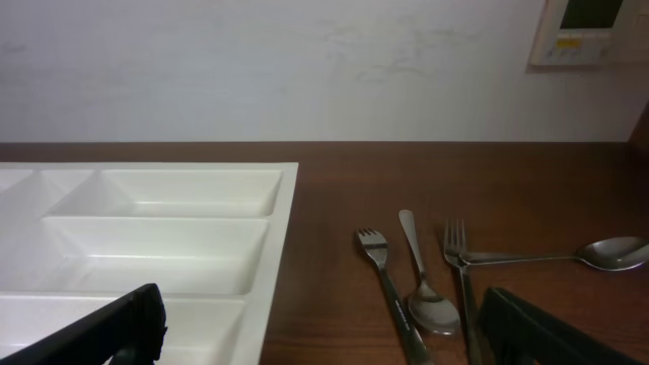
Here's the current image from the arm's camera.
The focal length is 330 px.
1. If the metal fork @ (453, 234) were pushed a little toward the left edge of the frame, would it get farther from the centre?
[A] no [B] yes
A
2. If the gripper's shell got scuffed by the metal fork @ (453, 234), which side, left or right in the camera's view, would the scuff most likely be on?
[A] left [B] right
B
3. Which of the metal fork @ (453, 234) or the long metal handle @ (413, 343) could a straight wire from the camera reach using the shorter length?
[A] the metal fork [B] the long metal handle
B
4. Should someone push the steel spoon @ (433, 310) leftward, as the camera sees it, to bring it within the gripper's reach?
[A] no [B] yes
B
